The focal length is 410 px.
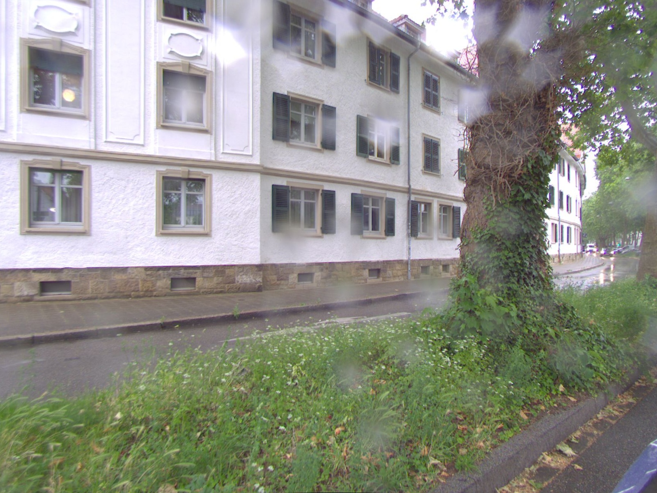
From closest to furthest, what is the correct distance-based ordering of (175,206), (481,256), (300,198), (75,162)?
(481,256), (75,162), (175,206), (300,198)

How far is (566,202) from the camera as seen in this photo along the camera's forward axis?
36984 mm

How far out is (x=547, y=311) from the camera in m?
7.71

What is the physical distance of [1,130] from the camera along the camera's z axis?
10262 millimetres

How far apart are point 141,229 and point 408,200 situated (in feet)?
35.4

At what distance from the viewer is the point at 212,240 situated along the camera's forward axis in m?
12.3

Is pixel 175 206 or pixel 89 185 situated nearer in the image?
pixel 89 185

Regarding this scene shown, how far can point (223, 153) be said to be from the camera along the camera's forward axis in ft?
40.8

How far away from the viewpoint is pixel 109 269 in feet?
36.6

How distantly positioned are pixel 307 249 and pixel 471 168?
9.56m

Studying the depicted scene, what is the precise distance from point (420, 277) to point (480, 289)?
14.3m

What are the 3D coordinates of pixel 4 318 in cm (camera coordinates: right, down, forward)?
(-656, 140, 841)

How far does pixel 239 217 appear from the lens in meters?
12.6

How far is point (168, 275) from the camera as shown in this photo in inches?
461

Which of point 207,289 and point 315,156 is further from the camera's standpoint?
point 315,156

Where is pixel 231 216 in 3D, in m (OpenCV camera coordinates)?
(-2.96, -0.88, 12.51)

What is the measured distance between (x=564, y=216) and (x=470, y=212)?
36445mm

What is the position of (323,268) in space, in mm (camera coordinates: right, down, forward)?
(-160, 764, 14493)

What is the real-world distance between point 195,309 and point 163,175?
14.2 feet

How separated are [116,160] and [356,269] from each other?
8655 millimetres

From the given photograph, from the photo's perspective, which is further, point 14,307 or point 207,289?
point 207,289

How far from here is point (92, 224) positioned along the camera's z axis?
11083 millimetres

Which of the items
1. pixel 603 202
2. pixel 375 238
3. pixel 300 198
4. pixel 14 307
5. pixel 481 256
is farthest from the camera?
pixel 603 202
